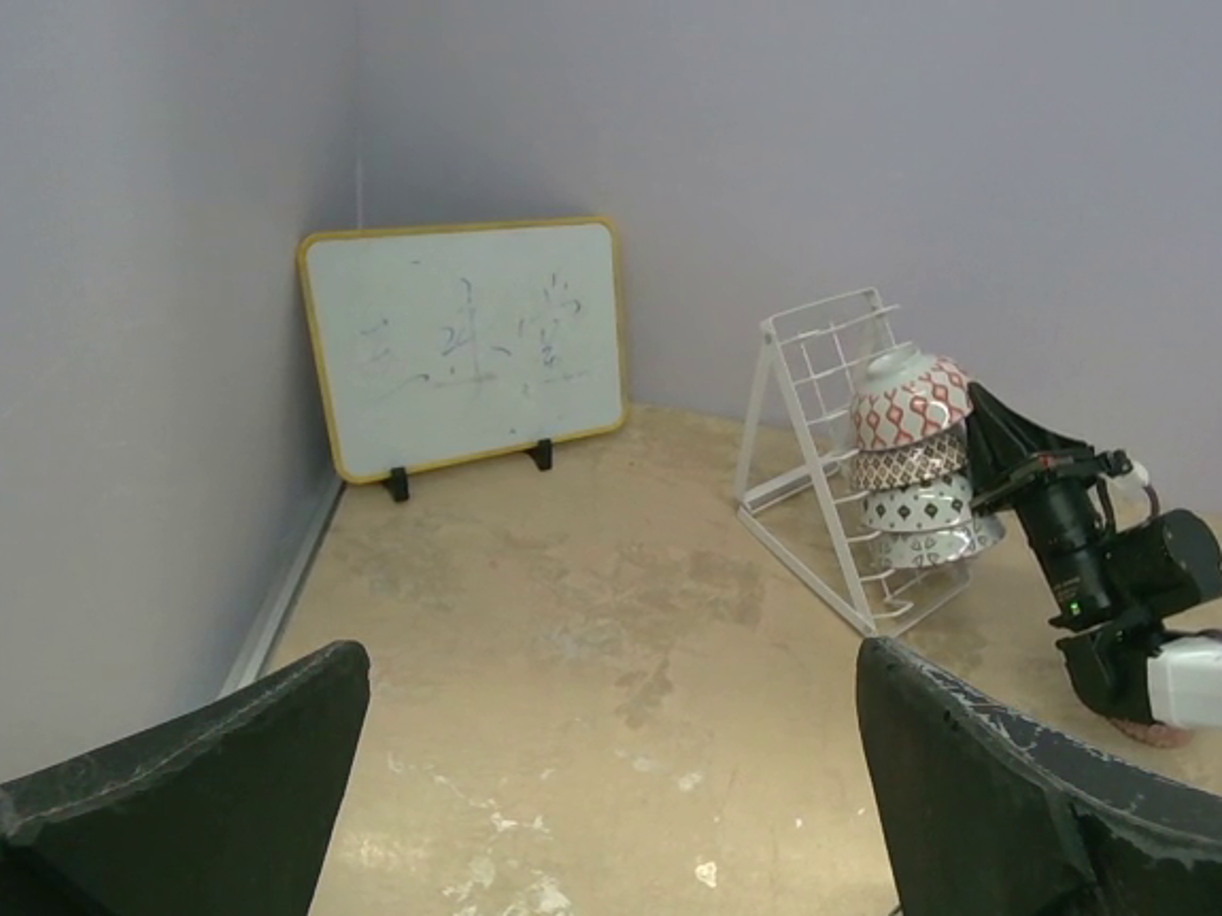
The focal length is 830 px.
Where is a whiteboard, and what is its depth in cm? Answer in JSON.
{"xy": [468, 341], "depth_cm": 75.5}
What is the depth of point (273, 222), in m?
0.594
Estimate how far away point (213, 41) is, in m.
0.469
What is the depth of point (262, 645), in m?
0.635
